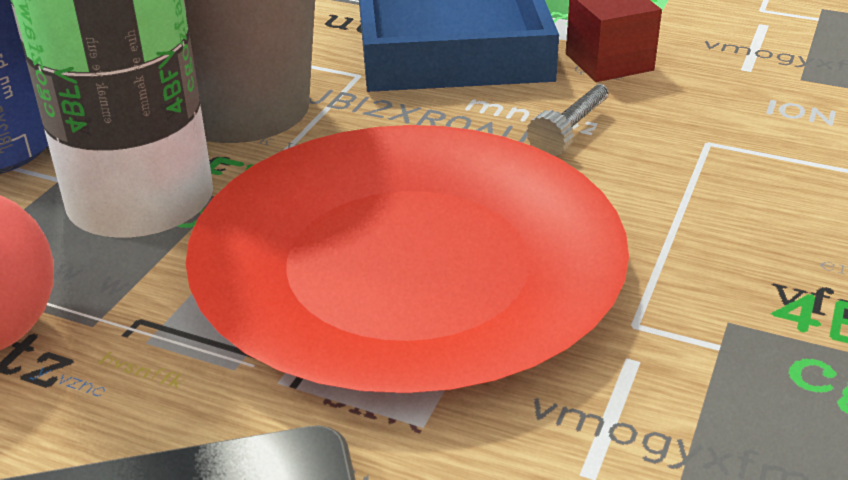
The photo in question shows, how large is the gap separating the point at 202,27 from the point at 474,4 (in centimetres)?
19.3

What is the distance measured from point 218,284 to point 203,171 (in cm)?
7.2

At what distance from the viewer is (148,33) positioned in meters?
0.378

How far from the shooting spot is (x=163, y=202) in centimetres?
41.7

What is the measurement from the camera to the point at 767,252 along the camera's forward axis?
40.7 centimetres

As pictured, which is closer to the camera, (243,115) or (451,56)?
(243,115)

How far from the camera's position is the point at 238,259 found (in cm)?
39.0

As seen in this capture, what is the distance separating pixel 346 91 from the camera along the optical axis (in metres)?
0.513

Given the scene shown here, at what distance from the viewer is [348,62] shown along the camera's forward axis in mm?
536

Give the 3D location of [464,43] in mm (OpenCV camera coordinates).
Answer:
(19, -92, 501)

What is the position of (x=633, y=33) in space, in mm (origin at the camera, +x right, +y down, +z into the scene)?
(99, -98, 508)

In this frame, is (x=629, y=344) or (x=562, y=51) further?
(x=562, y=51)

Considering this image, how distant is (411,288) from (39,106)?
0.155 meters

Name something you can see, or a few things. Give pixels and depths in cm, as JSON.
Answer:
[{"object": "plate", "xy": [407, 258], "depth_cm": 40.1}, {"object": "block", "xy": [613, 37], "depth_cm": 50.5}]

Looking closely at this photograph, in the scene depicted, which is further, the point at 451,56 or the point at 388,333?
the point at 451,56

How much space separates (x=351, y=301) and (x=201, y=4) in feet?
0.456

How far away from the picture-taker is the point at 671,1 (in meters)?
0.589

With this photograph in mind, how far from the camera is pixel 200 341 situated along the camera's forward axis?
14.62 inches
